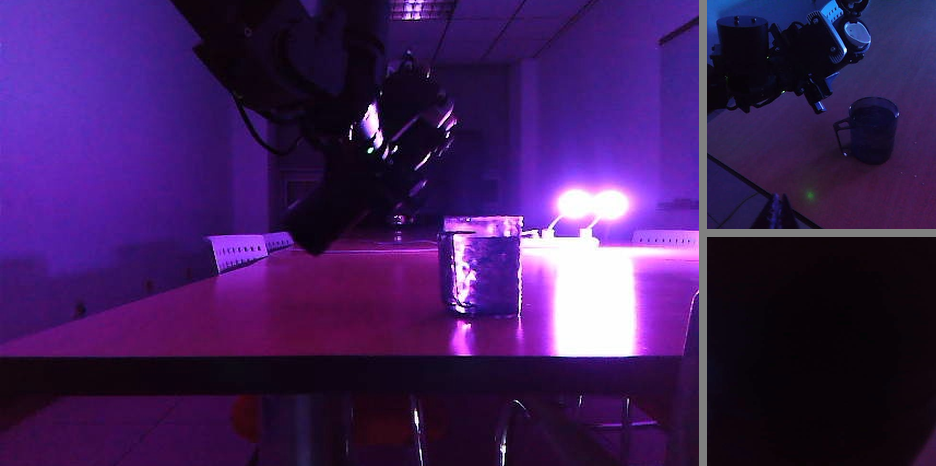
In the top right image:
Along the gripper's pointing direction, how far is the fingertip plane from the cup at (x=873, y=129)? 216mm
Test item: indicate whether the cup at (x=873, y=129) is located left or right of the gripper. right
